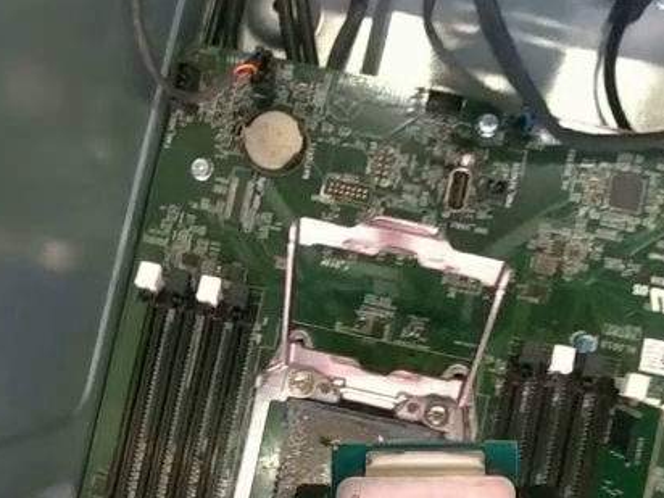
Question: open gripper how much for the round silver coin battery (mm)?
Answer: 21

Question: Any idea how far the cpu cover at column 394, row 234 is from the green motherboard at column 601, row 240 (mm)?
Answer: 72

